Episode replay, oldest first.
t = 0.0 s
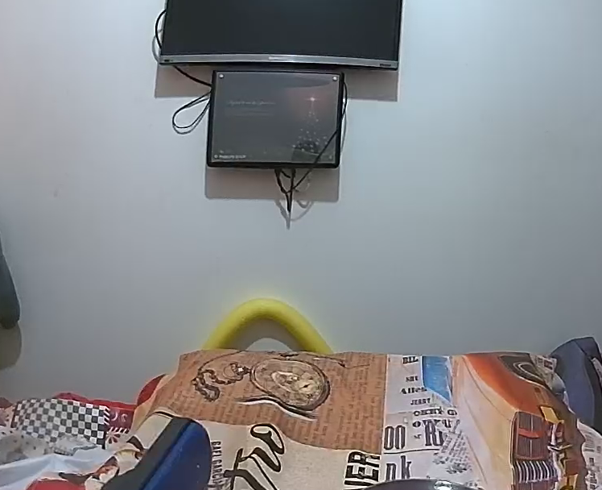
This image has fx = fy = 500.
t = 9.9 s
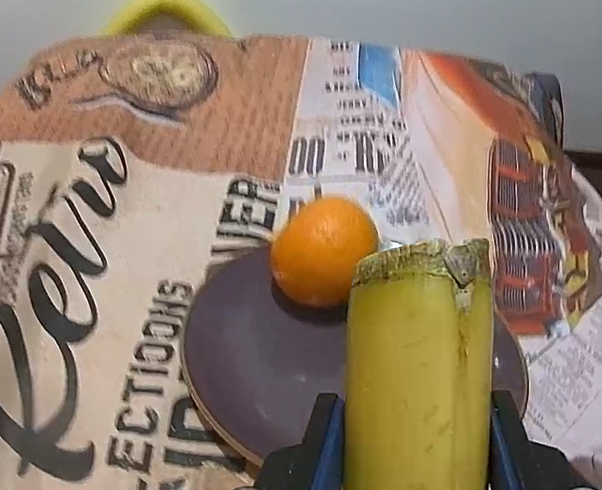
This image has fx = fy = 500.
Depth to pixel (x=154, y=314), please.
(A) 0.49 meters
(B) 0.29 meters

(B) 0.29 meters

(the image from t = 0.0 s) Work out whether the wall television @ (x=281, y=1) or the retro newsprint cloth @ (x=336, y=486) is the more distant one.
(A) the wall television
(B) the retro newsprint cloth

(A) the wall television

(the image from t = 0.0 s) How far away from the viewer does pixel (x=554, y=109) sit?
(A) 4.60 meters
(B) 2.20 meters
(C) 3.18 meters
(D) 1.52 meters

(D) 1.52 meters

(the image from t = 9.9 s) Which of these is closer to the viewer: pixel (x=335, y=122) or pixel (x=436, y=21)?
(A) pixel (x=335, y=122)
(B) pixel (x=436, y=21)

(A) pixel (x=335, y=122)

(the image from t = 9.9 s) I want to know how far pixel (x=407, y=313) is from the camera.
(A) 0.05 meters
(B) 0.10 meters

(B) 0.10 meters

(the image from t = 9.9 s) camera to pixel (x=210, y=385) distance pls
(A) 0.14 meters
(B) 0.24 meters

(B) 0.24 meters

